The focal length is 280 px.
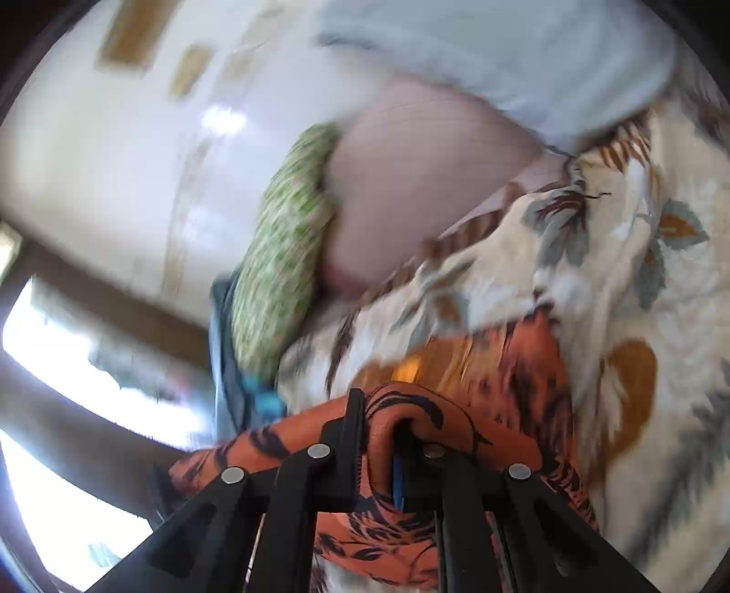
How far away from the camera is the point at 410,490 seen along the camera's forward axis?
0.214 feet

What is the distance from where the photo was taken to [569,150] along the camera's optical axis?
8.76 inches

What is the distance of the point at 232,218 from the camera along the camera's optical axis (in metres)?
0.88

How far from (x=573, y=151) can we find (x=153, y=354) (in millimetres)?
1542

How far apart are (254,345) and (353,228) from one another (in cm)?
38.3

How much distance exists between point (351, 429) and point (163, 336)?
1.41 metres

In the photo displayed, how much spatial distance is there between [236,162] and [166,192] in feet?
1.13

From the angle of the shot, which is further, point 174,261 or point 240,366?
point 174,261

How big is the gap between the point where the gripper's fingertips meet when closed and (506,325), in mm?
183

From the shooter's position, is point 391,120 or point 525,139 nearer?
point 525,139

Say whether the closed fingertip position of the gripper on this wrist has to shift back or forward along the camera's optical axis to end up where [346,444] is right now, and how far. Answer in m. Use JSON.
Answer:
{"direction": "back", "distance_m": 0.047}

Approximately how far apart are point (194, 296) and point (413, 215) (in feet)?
4.12

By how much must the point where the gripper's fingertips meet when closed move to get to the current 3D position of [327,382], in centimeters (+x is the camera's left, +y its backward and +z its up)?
(8.3, -40.4, -9.0)

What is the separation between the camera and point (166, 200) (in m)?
0.78

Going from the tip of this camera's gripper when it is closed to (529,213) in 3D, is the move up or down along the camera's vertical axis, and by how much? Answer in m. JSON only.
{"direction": "up", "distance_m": 0.150}

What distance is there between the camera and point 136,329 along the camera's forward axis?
1004 mm

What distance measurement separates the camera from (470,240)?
34.9 centimetres

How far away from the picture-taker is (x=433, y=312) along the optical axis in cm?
36.2

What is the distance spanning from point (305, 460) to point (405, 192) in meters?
0.45

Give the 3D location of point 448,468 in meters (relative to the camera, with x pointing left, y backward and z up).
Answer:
(-0.021, -0.067, -0.041)

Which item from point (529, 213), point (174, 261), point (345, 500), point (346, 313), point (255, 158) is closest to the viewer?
point (345, 500)

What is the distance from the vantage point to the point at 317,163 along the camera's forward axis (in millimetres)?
472

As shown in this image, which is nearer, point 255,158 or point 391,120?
point 391,120

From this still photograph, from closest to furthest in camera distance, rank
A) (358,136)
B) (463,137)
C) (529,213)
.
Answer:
(529,213) < (463,137) < (358,136)

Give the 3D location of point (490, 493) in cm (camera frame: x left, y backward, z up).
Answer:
(-3.3, -6.1, -4.8)

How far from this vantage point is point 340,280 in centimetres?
62.8

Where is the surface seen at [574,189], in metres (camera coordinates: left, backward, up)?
(-0.209, -0.208, 0.131)
